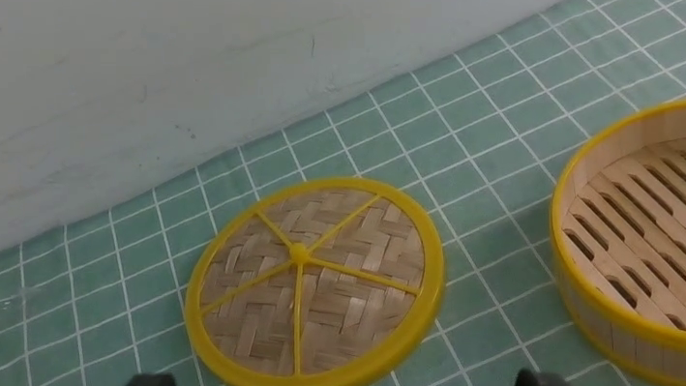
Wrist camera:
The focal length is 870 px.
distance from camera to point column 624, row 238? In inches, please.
26.7 in from the camera.
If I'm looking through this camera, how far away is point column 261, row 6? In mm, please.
It's 822 mm away.
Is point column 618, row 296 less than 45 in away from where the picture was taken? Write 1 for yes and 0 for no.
1
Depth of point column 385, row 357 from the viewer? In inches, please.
About 26.7 in.
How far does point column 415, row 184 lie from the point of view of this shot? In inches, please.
About 32.0 in from the camera.
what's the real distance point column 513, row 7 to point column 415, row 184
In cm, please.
They're about 23.7 cm apart.
